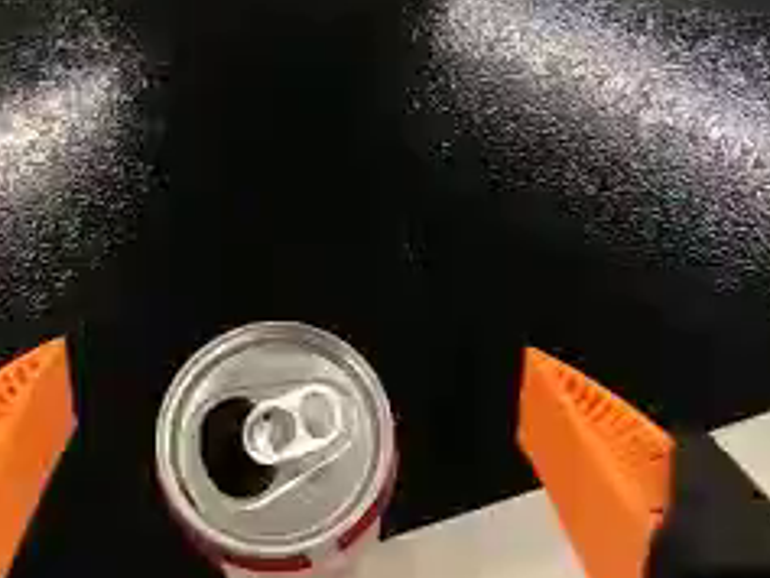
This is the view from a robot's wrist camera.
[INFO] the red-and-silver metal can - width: 6 cm
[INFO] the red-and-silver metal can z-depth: 19 cm
